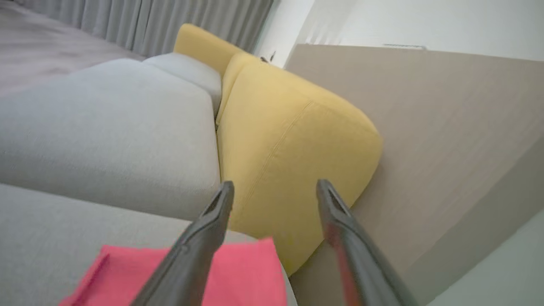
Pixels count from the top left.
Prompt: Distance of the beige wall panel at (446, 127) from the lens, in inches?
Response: approx. 17 inches

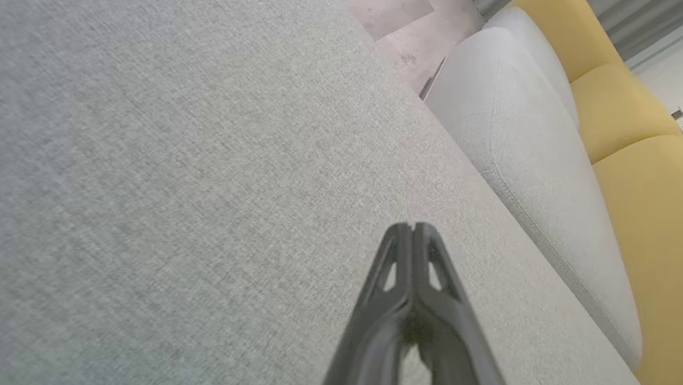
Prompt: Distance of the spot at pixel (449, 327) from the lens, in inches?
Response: approx. 3 inches

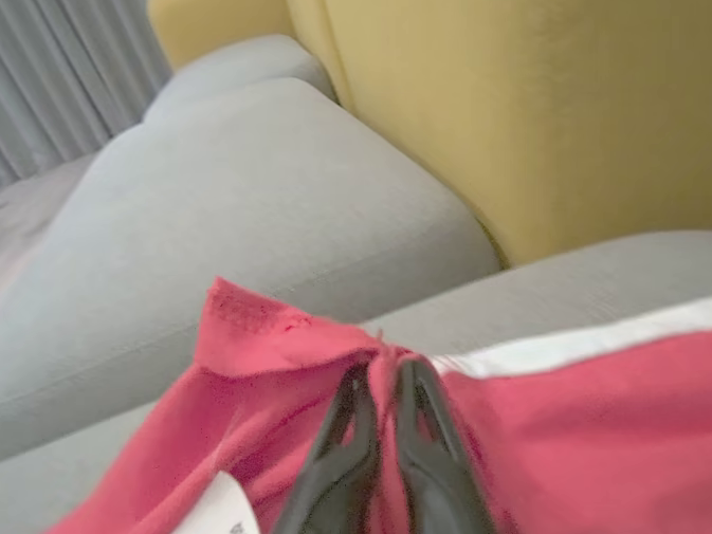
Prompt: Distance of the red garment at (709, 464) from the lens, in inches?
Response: approx. 5 inches

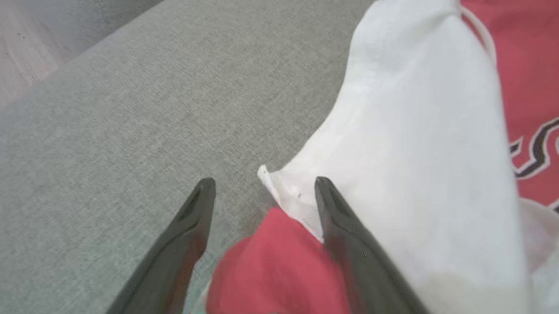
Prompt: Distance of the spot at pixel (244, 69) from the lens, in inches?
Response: approx. 6 inches

